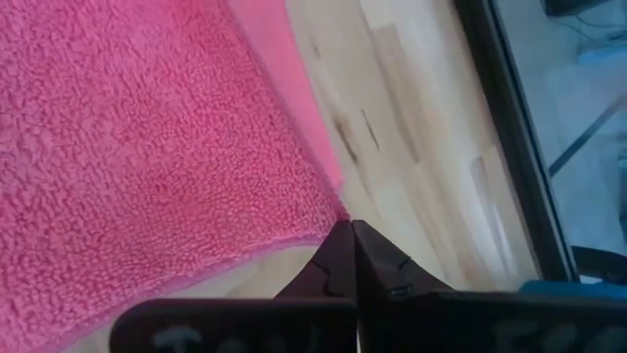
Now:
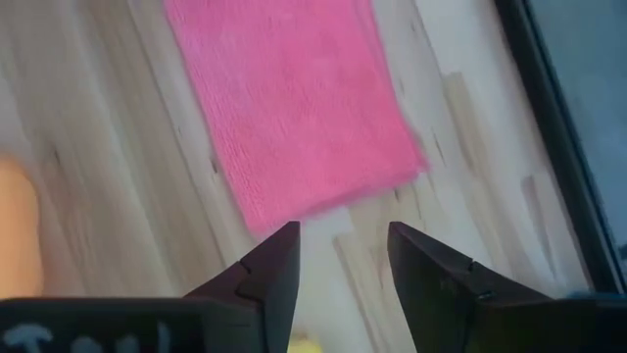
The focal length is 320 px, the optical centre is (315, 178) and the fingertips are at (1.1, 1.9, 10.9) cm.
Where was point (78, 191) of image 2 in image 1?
out of view
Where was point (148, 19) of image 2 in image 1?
out of view
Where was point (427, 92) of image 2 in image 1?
[351, 55]
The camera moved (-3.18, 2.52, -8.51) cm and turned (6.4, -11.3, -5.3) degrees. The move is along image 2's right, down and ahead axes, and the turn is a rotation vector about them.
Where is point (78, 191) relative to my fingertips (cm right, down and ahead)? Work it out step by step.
Same point in image 1: out of view, so can't triangulate
Depth ≈ 19.0 cm
Right of the camera = (x − centre x) × depth / focal length = (78 − 315) × 19.0 / 320 = -14.1 cm
Down from the camera = (y − centre y) × depth / focal length = (191 − 178) × 19.0 / 320 = 0.8 cm
Offset = (right, down, depth) − fingertips = (-14.1, 0.8, 19.0) − (1.1, 1.9, 10.9) = (-15.2, -1.1, 8.1) cm
Would the fingertips close on that exact spot? no
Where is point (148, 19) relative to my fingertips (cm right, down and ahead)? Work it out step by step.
Same point in image 1: out of view, so can't triangulate
Depth ≈ 21.2 cm
Right of the camera ≈ -11.2 cm
Down from the camera ≈ -10.7 cm
Offset = (right, down, depth) − fingertips = (-11.2, -10.7, 21.2) − (1.1, 1.9, 10.9) = (-12.3, -12.6, 10.3) cm
Would the fingertips close on that exact spot? no
